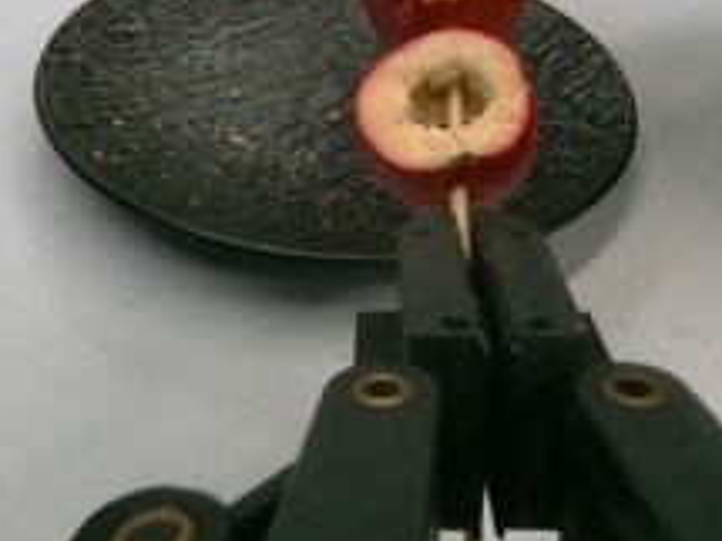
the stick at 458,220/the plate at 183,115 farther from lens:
The plate
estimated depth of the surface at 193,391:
7 inches
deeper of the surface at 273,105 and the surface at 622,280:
The surface at 273,105
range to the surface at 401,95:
5 inches
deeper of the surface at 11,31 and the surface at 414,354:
The surface at 11,31
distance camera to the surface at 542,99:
11 inches
